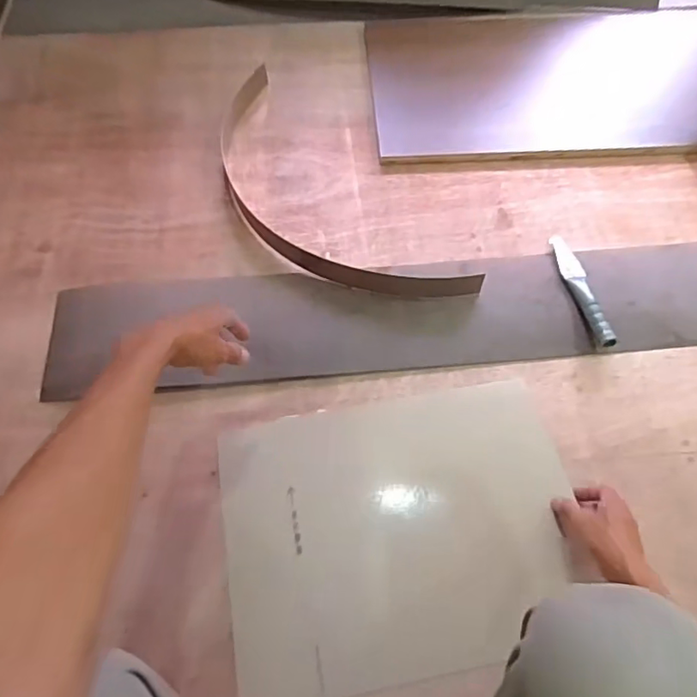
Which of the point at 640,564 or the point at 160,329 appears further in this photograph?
the point at 640,564

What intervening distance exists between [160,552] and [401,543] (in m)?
0.298

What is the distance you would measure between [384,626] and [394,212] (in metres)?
0.636

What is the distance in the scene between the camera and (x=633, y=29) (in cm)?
129.1

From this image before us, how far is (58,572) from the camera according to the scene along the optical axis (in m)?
0.294

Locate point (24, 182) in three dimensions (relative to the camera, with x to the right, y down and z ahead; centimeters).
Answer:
(-56.9, -29.1, 99.3)

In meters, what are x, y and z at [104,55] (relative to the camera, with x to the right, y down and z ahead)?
(-0.498, -0.598, 1.154)

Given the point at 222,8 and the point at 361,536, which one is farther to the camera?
the point at 222,8

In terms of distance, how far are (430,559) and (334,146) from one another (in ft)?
2.425

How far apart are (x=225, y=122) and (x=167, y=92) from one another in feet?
0.466

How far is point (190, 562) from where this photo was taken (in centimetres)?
70.5

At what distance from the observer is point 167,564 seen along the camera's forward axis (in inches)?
27.43

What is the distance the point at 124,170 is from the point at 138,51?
31.6cm

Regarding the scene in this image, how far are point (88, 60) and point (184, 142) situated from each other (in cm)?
31.4

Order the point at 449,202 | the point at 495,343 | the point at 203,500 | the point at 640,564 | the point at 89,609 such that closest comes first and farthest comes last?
the point at 89,609
the point at 640,564
the point at 203,500
the point at 495,343
the point at 449,202

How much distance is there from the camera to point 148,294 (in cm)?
87.0

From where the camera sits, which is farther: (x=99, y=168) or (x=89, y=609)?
(x=99, y=168)

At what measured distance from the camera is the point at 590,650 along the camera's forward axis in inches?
10.14

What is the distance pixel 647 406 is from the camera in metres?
0.805

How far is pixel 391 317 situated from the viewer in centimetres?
84.7

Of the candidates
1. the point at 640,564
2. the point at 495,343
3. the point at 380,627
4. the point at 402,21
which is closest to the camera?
the point at 640,564

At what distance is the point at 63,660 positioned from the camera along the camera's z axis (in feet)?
0.825

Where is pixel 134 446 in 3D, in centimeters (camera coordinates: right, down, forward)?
(-15.2, 7.0, 40.1)
